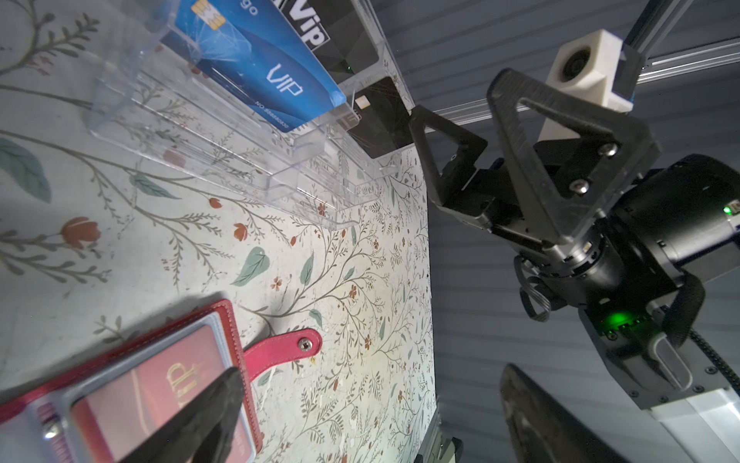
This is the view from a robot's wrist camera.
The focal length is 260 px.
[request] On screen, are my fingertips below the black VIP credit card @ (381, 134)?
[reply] Yes.
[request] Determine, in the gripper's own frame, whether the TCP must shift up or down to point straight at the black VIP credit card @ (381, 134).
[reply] You'd move up.
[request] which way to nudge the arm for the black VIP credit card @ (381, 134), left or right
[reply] Confirmed: right.
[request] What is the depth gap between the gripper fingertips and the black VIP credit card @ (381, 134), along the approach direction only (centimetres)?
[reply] Close to 17.8cm.
